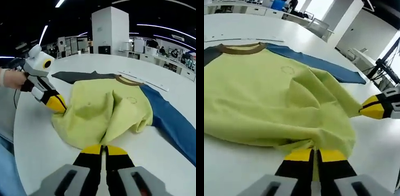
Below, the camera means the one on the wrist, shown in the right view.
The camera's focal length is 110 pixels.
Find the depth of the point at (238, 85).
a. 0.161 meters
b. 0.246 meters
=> a.
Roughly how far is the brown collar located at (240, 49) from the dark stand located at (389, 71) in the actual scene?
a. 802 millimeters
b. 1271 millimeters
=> a.
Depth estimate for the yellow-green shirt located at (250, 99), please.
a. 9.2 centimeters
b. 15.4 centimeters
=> b.
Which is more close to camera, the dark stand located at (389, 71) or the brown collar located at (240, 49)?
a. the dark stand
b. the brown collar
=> b.
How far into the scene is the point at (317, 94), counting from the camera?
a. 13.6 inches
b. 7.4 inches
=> b.
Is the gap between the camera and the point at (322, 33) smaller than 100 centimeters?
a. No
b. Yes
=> a.
